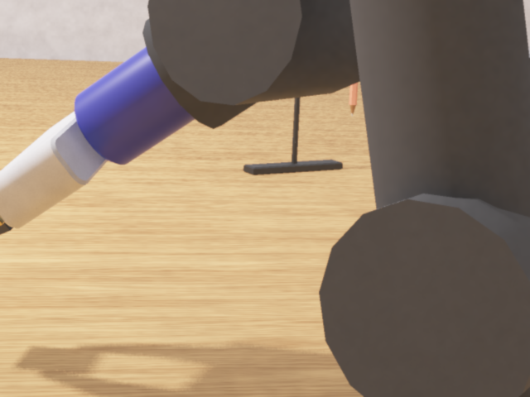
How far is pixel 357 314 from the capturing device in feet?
1.45

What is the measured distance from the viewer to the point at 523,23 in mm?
439

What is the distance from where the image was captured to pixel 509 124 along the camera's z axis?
0.43m

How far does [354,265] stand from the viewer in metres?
0.44

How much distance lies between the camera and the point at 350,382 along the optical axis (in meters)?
0.45

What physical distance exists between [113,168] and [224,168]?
0.17m

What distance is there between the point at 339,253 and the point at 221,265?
1.652ft

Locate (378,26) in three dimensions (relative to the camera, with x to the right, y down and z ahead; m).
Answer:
(0.051, -0.078, 0.435)

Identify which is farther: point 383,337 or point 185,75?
point 185,75

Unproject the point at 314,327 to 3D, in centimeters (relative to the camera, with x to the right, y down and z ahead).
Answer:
(3.9, 10.3, 77.2)

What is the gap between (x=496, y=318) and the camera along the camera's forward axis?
405mm

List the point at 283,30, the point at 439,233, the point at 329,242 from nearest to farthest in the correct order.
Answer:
the point at 439,233 < the point at 283,30 < the point at 329,242

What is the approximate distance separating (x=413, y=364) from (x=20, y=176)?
27.2 centimetres

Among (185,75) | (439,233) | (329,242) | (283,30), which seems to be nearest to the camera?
(439,233)

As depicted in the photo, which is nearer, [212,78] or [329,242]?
[212,78]

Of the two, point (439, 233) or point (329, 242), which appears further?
point (329, 242)

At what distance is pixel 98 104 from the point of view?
0.60 m

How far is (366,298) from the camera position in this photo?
0.44 metres

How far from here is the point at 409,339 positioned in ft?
1.41

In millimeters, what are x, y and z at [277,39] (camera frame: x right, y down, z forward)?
(7, -85, 518)

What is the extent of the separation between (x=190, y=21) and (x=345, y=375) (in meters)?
0.22

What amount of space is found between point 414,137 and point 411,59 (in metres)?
0.04

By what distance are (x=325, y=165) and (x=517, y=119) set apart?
104.5cm
